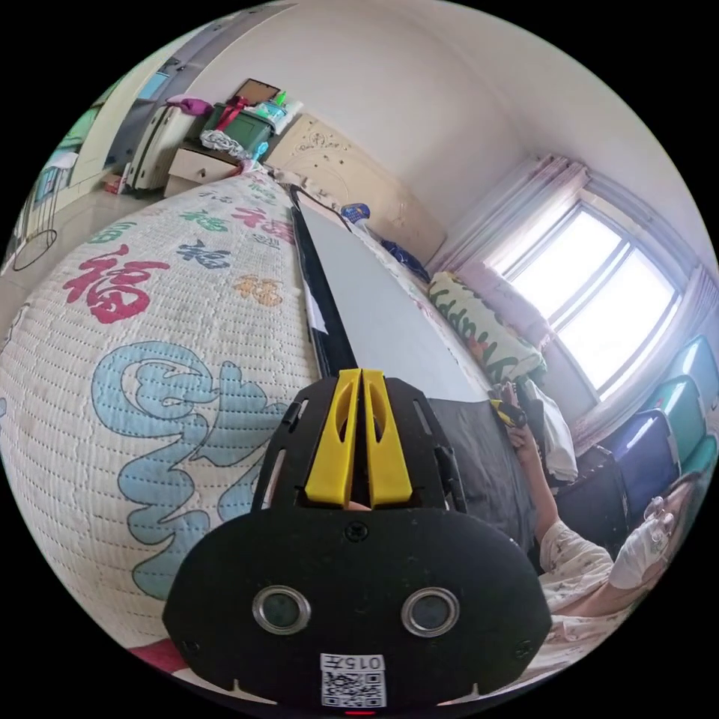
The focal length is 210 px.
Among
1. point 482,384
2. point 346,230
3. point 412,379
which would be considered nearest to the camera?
point 412,379

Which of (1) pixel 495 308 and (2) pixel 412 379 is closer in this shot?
(2) pixel 412 379

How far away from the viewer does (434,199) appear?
296.7cm

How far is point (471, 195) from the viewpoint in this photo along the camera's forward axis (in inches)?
114.63

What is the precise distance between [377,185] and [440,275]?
1.904 meters

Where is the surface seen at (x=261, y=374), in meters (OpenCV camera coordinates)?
(-0.165, 0.011, 0.315)

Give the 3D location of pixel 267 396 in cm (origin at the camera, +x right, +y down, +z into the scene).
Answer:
(-14.8, 4.4, 30.3)

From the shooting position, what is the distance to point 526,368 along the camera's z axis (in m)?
1.587

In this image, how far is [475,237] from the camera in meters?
2.957

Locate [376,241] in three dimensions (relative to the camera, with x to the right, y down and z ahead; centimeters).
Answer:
(17.9, -188.2, 283.9)

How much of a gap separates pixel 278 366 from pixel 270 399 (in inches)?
2.64

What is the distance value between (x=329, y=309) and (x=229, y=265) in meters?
0.287

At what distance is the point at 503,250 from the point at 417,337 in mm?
3165

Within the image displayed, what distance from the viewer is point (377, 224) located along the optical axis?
310.8 centimetres

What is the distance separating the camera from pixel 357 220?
2.820 m

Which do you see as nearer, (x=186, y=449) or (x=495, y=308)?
(x=186, y=449)

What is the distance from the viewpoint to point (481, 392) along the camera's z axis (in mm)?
1238

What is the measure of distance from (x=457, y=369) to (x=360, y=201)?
3.199m

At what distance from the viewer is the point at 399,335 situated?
77.4 centimetres

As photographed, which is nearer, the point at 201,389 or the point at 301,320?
the point at 201,389

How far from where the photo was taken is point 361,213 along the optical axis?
2806 millimetres

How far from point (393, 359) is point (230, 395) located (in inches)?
17.73

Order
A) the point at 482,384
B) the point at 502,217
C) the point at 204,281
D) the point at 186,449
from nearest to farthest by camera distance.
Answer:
the point at 186,449
the point at 204,281
the point at 482,384
the point at 502,217
